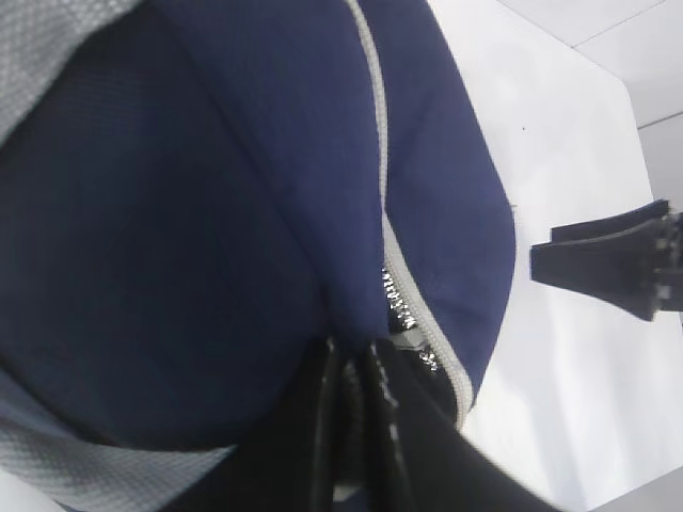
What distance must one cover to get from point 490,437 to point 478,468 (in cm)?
42.9

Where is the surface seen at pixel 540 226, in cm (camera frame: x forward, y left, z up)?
(57.5, -21.7, 1.3)

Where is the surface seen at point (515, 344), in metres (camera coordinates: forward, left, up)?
(0.508, -0.168, -0.102)

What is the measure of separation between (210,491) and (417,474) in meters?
0.026

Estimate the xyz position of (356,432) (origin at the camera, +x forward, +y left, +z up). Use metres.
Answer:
(0.104, -0.003, -0.038)

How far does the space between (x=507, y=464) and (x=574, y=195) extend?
1.100 ft

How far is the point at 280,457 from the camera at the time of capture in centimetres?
7.4

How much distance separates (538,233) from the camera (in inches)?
22.42

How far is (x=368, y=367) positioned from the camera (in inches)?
4.03

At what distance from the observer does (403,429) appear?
0.081 metres

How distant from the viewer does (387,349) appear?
0.110 metres

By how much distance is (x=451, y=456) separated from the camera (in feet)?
0.241

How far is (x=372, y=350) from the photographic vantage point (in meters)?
0.108

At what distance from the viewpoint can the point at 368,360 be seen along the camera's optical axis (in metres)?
0.105

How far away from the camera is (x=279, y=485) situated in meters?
0.067
